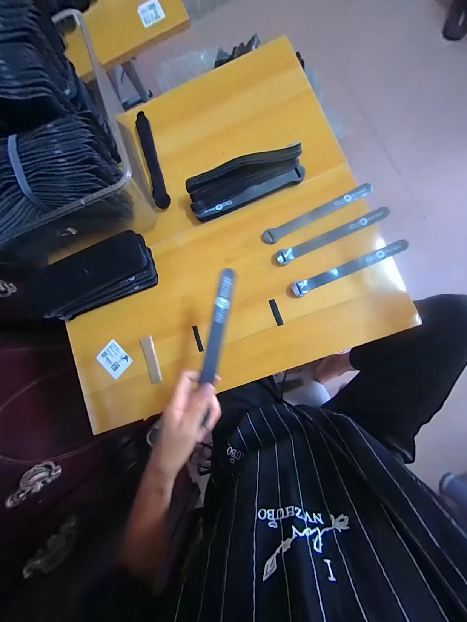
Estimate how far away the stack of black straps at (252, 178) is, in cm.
39.3
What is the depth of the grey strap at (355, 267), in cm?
37.5
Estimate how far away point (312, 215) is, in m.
0.391
